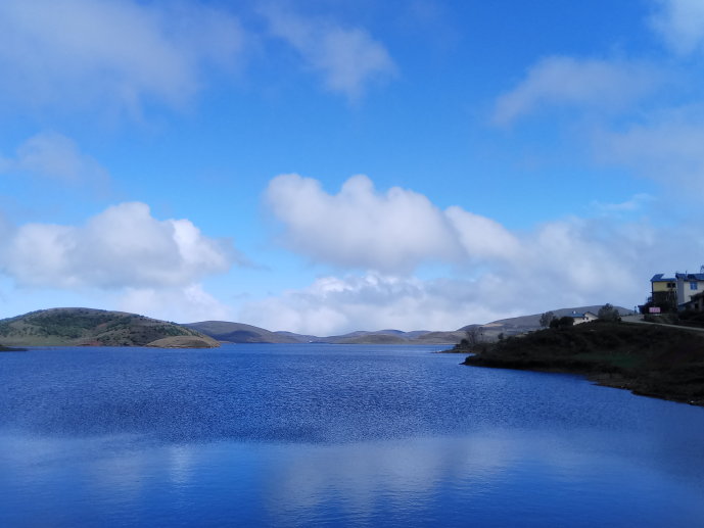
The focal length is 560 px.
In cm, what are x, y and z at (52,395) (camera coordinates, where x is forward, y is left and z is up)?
(6590, 3541, -1564)

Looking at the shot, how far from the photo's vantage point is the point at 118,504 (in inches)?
963

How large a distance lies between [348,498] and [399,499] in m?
2.25

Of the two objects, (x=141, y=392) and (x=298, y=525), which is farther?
(x=141, y=392)

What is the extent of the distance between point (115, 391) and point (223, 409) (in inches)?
927

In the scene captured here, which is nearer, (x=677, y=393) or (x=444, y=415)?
(x=444, y=415)

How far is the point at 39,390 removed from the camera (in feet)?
237

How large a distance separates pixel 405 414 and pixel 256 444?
1935 cm

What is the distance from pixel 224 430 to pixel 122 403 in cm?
2117

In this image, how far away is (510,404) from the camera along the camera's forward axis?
58.9 meters

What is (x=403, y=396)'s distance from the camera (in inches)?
2691

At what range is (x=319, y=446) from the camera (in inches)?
1432

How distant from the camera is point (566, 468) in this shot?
31.0 metres

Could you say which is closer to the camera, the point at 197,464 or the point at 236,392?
the point at 197,464

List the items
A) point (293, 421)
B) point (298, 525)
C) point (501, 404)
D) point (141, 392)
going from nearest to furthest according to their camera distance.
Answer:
point (298, 525) → point (293, 421) → point (501, 404) → point (141, 392)

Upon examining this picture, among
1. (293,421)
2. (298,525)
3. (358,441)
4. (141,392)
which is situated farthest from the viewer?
(141,392)

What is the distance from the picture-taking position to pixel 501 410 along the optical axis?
180 feet

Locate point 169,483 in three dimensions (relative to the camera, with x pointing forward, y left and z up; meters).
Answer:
(27.49, 9.03, -10.86)

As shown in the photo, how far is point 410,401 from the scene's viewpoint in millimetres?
62732

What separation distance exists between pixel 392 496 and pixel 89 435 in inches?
1003

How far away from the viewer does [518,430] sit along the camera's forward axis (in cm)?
4295

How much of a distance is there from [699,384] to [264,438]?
5026cm

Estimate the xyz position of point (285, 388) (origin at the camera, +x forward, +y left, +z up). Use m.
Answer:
(77.50, 9.24, -17.41)
